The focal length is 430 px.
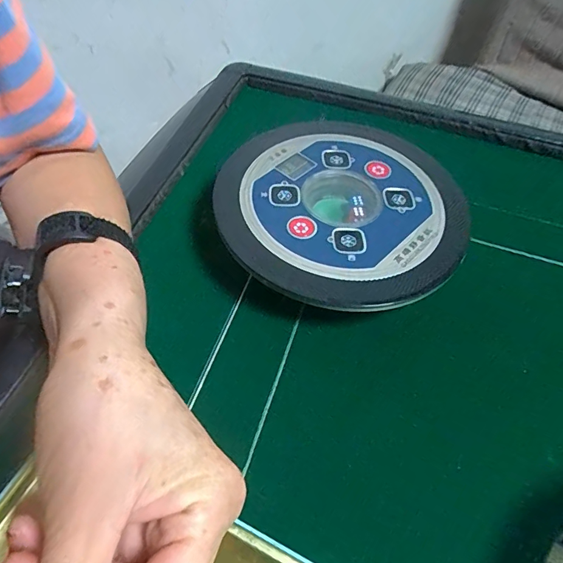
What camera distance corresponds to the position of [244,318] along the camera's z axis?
0.32 metres

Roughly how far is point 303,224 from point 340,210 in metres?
0.05

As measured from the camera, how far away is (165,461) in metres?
0.15

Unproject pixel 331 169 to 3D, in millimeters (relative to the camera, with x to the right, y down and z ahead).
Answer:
(39, -89, 343)

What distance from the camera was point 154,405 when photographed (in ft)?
0.53

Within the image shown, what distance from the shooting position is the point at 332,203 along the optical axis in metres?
0.34

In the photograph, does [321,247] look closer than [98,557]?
No

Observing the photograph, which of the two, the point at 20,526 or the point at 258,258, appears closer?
the point at 20,526

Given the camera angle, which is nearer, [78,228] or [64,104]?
[78,228]

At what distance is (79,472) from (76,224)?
150mm

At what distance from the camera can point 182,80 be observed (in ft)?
2.35

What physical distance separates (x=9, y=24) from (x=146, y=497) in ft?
0.85

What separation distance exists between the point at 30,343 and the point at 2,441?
0.242ft

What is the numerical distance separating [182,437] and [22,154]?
24.1 centimetres

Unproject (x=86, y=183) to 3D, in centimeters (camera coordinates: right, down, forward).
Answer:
(-14.0, -7.0, 30.2)

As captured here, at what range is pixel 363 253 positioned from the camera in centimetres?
29.3

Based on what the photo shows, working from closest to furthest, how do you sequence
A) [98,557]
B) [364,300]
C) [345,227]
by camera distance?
[98,557], [364,300], [345,227]

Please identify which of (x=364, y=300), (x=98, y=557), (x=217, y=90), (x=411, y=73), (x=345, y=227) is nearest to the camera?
(x=98, y=557)

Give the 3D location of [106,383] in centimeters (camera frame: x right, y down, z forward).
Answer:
(-6.6, 3.9, 15.7)

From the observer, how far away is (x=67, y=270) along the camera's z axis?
0.22m

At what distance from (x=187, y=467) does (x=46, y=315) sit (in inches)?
5.02

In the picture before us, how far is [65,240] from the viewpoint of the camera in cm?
23.5

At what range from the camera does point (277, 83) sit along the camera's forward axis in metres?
0.47
